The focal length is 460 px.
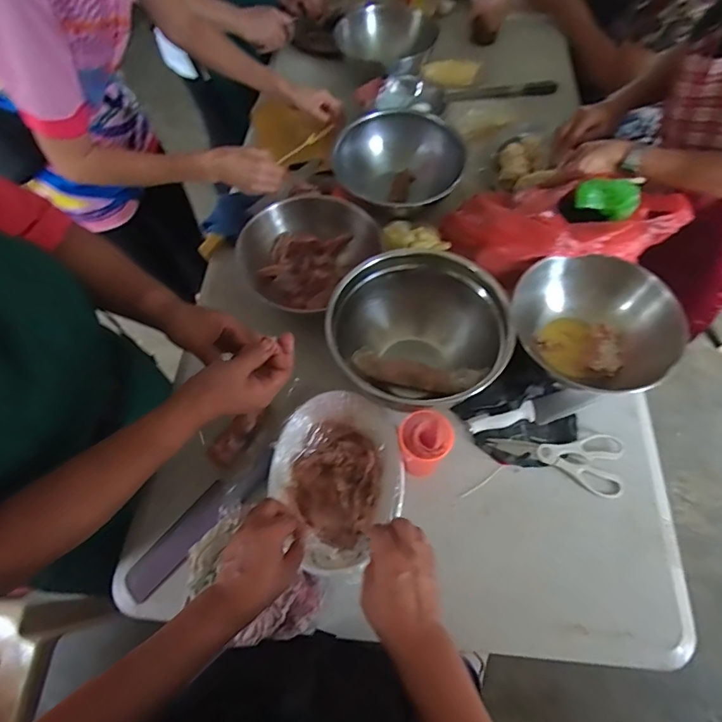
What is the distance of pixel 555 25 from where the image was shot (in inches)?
48.23

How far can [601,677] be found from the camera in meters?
1.170

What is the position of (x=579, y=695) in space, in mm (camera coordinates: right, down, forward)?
(556, 849, 1158)

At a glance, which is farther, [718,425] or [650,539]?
[718,425]

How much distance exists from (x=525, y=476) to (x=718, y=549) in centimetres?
106.0

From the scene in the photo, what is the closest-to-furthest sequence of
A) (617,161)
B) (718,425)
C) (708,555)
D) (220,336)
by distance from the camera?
(220,336)
(617,161)
(708,555)
(718,425)

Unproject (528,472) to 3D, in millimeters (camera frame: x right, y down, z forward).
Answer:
(243, 161, 660)

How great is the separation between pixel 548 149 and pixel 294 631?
0.966m

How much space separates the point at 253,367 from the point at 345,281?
0.236m

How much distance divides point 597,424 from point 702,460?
1.025m

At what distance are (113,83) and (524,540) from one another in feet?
3.246

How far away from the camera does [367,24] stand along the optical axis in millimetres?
1092

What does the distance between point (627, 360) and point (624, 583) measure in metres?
0.319

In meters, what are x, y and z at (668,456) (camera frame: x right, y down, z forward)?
(0.957, 0.299, 1.418)

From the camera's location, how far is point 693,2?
102.8 centimetres

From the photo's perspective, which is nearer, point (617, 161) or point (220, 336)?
point (220, 336)

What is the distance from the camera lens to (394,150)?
0.913 m

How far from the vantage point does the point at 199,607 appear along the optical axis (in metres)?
0.444

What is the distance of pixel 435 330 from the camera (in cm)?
69.8

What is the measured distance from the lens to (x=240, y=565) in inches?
19.06

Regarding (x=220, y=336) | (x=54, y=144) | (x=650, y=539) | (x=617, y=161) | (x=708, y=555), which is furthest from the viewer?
(x=708, y=555)

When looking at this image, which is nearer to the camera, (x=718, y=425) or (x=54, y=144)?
(x=54, y=144)

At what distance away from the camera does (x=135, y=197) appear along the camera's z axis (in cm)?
90.4
